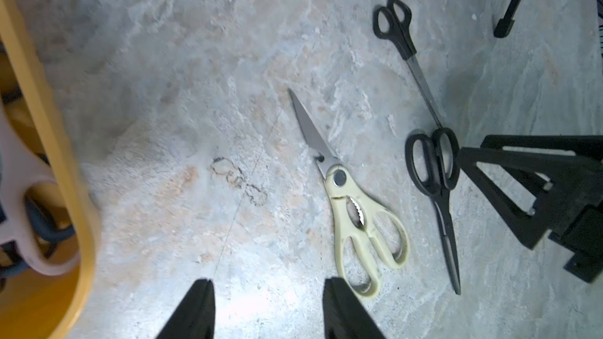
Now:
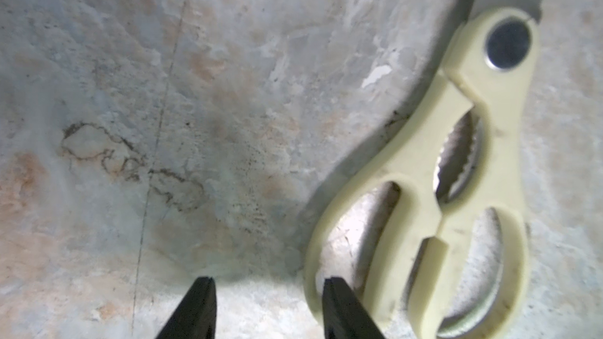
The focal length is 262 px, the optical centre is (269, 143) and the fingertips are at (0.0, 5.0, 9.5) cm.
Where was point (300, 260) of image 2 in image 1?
[301, 237]
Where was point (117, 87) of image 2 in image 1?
[242, 145]
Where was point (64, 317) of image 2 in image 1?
[180, 259]
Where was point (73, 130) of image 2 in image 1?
[218, 160]
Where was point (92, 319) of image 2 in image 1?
[196, 262]
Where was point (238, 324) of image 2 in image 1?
[269, 268]
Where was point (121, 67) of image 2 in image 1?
[246, 138]
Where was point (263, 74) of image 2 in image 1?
[298, 153]
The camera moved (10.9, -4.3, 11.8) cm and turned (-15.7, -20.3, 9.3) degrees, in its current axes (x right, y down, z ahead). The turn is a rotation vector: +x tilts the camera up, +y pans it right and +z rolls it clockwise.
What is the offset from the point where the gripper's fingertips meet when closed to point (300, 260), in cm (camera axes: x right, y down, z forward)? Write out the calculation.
Match in image 1: (301, 237)
Lens distortion: small
Corrected for the turn = (301, 237) rotated by (15.7, 20.3, -9.3) degrees = (410, 153)
Parallax in x = 410 - 300 = 110 px
Pixels from centre = 410 - 269 = 141 px
Depth = (focal length * move right - pixels from centre * move ahead) / parallax = (262 * 10.9 - 141 * 11.8) / 110 = (2855.8 - 1663.8) / 110 = 1192 / 110 = 10.8 cm
Right of the camera ~ 1.3 cm
Down from the camera ~ 4.6 cm
Offset = (right, down, depth) - fingertips = (1.3, 4.6, 10.8) - (0.0, 5.0, 9.5) = (1.3, -0.4, 1.3) cm
Between the fingers? maybe
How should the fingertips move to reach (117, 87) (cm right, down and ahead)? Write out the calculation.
Match in image 1: (242, 145)
Lens distortion: small
Corrected for the turn = (242, 145) rotated by (15.7, 20.3, -9.3) degrees = (332, 67)
Parallax in x = 332 - 117 = 215 px
Pixels from centre = 332 - 269 = 63 px
Depth = (focal length * move right - pixels from centre * move ahead) / parallax = (262 * 10.9 - 63 * 11.8) / 215 = (2855.8 - 743.4) / 215 = 2112.4 / 215 = 9.8 cm
Right of the camera = (x - centre x) * depth / focal length = (117 - 269) * 9.8 / 262 = -5.7 cm
Down from the camera = (y - centre y) * depth / focal length = (87 - 143) * 9.8 / 262 = -2.1 cm
Offset = (right, down, depth) - fingertips = (-5.7, -2.1, 9.8) - (0.0, 5.0, 9.5) = (-5.7, -7.1, 0.3) cm
Between the fingers? no
